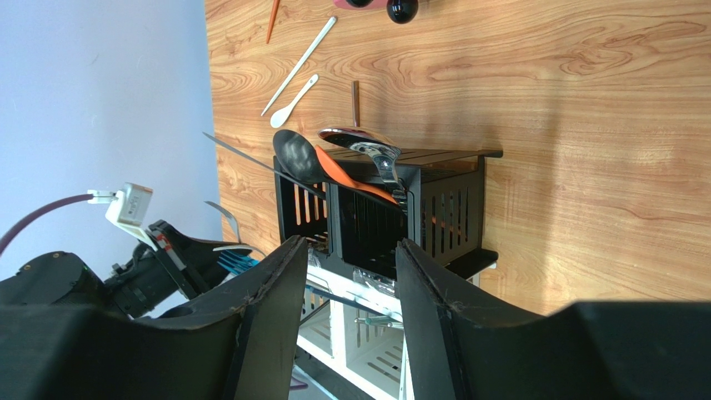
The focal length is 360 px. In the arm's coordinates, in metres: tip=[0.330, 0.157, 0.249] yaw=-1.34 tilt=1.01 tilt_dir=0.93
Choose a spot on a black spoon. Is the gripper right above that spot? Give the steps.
Black spoon: at (297, 157)
Spot straight below the gripper: (547, 182)
Offset right in the picture ≈ -0.140 m
Offset up in the picture ≈ 0.024 m
Picture right, in the arm's axes = (cos(yaw), sin(yaw)) = (cos(-1.34), sin(-1.34)) = (0.229, -0.973)
Picture up, in the arm's axes = (-sin(yaw), cos(yaw)) = (0.973, 0.229)
Move = offset right × picture right + offset up × picture up = -0.140 × (0.229, -0.973) + 0.024 × (0.973, 0.229) = (-0.009, 0.142) m
New position = tip + move = (0.330, 0.157) + (-0.009, 0.142) = (0.321, 0.299) m
Distance to move = √((-0.009)² + 0.142²) = 0.142 m
Lined up (within 0.02 m)? 0.142 ≥ 0.02, so no
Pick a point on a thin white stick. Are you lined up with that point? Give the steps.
Thin white stick: at (331, 21)
Spot straight below the gripper: (547, 182)
Offset right in the picture ≈ -0.268 m
Offset up in the picture ≈ 0.186 m
Picture right, in the arm's axes = (cos(yaw), sin(yaw)) = (cos(-1.34), sin(-1.34)) = (0.229, -0.973)
Picture up, in the arm's axes = (-sin(yaw), cos(yaw)) = (0.973, 0.229)
Move = offset right × picture right + offset up × picture up = -0.268 × (0.229, -0.973) + 0.186 × (0.973, 0.229) = (0.120, 0.303) m
New position = tip + move = (0.330, 0.157) + (0.120, 0.303) = (0.450, 0.460) m
Distance to move = √(0.120² + 0.303²) = 0.326 m
Lined up (within 0.02 m)? 0.326 ≥ 0.02, so no
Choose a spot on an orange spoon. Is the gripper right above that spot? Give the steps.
Orange spoon: at (329, 165)
Spot straight below the gripper: (547, 182)
Offset right in the picture ≈ -0.097 m
Offset up in the picture ≈ 0.020 m
Picture right, in the arm's axes = (cos(yaw), sin(yaw)) = (cos(-1.34), sin(-1.34)) = (0.229, -0.973)
Picture up, in the arm's axes = (-sin(yaw), cos(yaw)) = (0.973, 0.229)
Move = offset right × picture right + offset up × picture up = -0.097 × (0.229, -0.973) + 0.020 × (0.973, 0.229) = (-0.003, 0.099) m
New position = tip + move = (0.330, 0.157) + (-0.003, 0.099) = (0.327, 0.256) m
Distance to move = √((-0.003)² + 0.099²) = 0.099 m
Lined up (within 0.02 m)? 0.099 ≥ 0.02, so no
